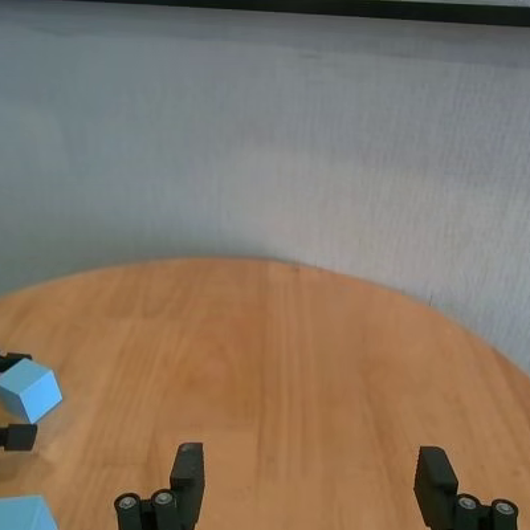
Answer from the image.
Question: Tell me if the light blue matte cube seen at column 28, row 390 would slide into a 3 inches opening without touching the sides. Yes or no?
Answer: yes

